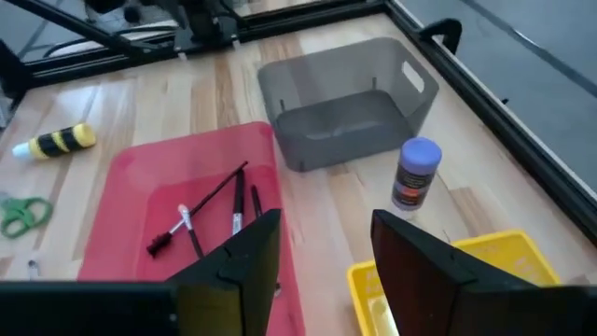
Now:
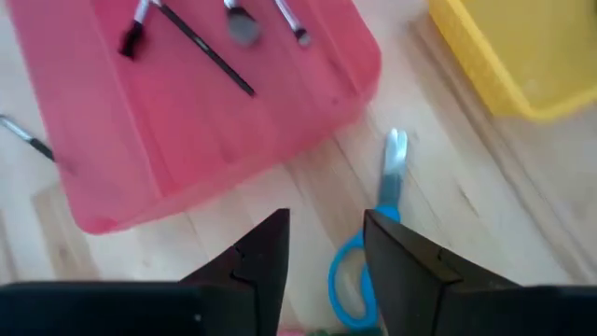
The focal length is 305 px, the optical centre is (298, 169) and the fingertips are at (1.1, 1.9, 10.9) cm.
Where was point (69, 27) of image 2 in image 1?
[124, 227]
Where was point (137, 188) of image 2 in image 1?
out of view
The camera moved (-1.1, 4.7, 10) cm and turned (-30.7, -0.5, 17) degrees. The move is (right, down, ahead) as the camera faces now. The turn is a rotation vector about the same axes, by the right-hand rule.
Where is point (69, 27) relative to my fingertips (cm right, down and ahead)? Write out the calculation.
Same point in image 1: (124, 227)
Lens distortion: small
With the camera's turn undone = (124, 227) rotated by (30.7, 0.5, -17) degrees = (128, 111)
Disparity in y = 111 - 27 = 84 px
Pixels from centre = 111 - 169 = -58 px
Depth = (focal length * move down - pixels from centre * move ahead) / disparity = (305 * 4.7 - (-58) * 10) / 84 = (1433.5 - (-580)) / 84 = 2013.5 / 84 = 24.0 cm
Right of the camera ~ -18.3 cm
Down from the camera ~ -11.3 cm
From the fingertips = (right, down, depth) - fingertips = (-18.3, -11.3, 24.0) - (1.1, 1.9, 10.9) = (-19.4, -13.2, 13.1) cm
Between the fingers? no
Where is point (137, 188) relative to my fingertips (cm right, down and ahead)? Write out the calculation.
Same point in image 1: out of view, so can't triangulate
Depth by eye ~ 21.8 cm
Right of the camera = (x - centre x) * depth / focal length = (137 - 298) * 21.8 / 305 = -11.5 cm
Down from the camera = (y - centre y) * depth / focal length = (188 - 169) * 21.8 / 305 = 1.4 cm
From the fingertips = (right, down, depth) - fingertips = (-11.5, 1.4, 21.8) - (1.1, 1.9, 10.9) = (-12.6, -0.5, 10.9) cm
Between the fingers? no
